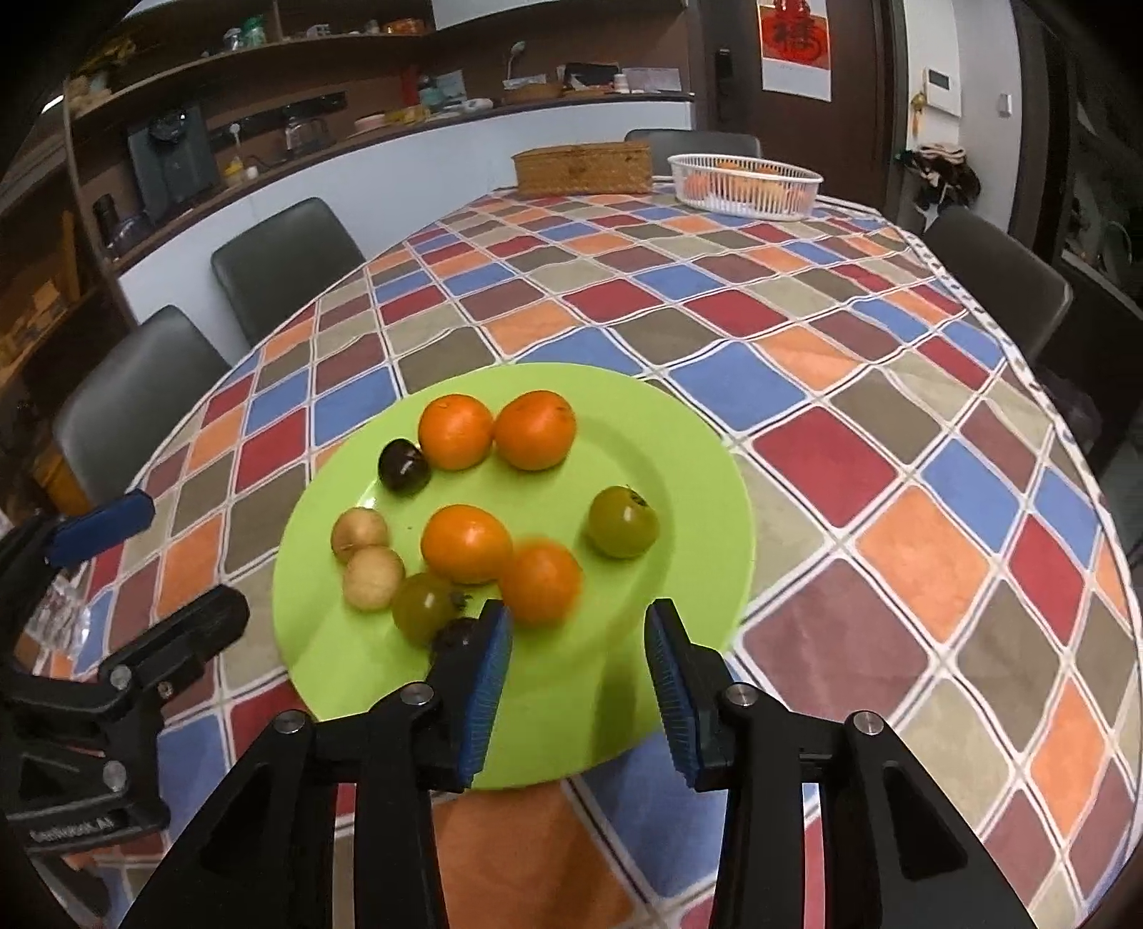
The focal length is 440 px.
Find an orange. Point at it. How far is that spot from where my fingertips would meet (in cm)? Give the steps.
Where the fingertips would meet: at (582, 614), depth ≈ 12.9 cm
Orange: at (533, 434), depth ≈ 19.7 cm
Ahead = object depth − fingertip depth = 19.7 − 12.9 = 6.8 cm
Right of the fingertips ≈ -2.1 cm
Down from the fingertips ≈ -6.3 cm
Straight-line distance = √(ahead² + right² + down²) = √(6.8² + (-2.1)² + (-6.3)²) = 9.5 cm
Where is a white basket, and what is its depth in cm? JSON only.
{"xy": [759, 189], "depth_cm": 49.9}
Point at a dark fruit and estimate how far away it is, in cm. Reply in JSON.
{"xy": [402, 469], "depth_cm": 20.5}
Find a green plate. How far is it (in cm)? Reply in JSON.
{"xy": [577, 701], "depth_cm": 13.4}
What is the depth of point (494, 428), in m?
0.210
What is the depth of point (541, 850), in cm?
11.2
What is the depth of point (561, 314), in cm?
33.8
